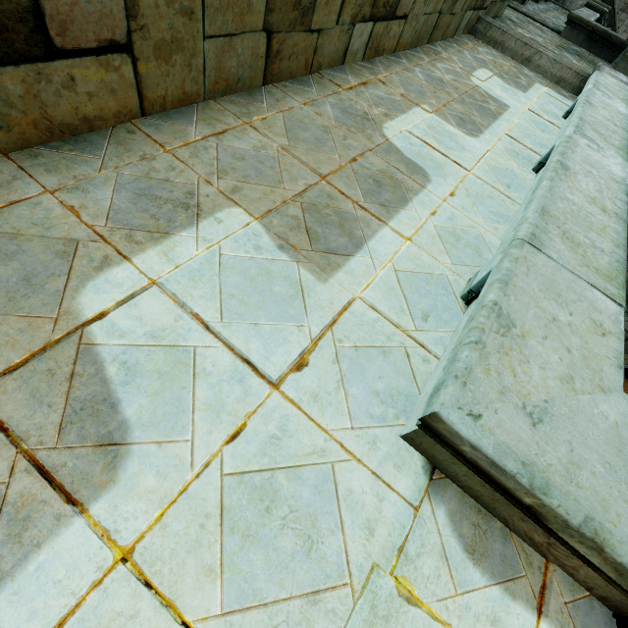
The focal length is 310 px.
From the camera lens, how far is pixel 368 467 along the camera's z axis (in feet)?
5.48

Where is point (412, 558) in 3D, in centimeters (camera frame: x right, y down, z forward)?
(47, 118, 151)

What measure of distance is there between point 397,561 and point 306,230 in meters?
2.17

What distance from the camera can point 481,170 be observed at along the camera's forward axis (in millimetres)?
3961

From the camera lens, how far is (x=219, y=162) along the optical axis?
2672 mm

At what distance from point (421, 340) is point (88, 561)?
2052 millimetres

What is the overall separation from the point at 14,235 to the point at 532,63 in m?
10.9

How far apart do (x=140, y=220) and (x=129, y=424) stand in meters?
1.35

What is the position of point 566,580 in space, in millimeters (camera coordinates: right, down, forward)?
(1305, 1376, 1622)

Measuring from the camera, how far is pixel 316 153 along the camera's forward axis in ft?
10.3

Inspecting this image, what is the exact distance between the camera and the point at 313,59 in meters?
3.99

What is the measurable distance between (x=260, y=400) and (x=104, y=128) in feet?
8.34

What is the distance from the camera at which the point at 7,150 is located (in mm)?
2121

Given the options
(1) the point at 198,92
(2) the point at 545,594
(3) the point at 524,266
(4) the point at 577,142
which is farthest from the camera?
(4) the point at 577,142

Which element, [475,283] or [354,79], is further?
[354,79]

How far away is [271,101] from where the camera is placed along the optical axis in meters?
3.47

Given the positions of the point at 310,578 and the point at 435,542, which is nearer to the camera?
the point at 310,578

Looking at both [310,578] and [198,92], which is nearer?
[310,578]

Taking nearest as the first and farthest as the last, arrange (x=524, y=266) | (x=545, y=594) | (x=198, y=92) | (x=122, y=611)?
(x=122, y=611)
(x=545, y=594)
(x=524, y=266)
(x=198, y=92)

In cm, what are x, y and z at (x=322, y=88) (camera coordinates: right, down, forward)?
(11, -286, 399)

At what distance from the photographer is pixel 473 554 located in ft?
5.23

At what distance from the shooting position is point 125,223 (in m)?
2.08

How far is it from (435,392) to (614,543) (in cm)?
81
